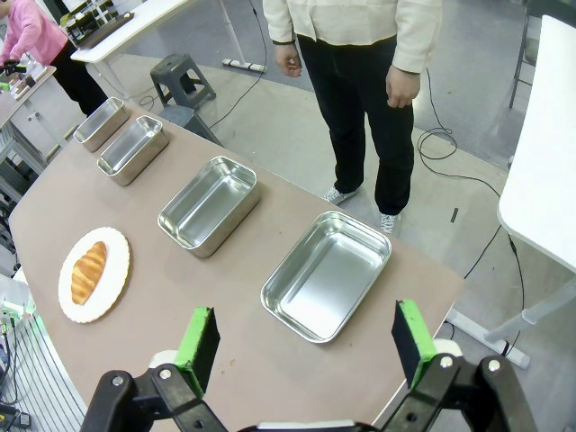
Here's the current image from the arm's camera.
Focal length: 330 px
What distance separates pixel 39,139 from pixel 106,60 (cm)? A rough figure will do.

approx. 235 centimeters

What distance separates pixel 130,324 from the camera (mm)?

approx. 536 millimeters

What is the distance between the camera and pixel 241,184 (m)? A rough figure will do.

approx. 0.63 meters

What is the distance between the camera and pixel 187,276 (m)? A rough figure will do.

approx. 0.56 meters

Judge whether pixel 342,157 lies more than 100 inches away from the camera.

no

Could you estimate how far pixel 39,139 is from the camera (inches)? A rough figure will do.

approx. 109 inches

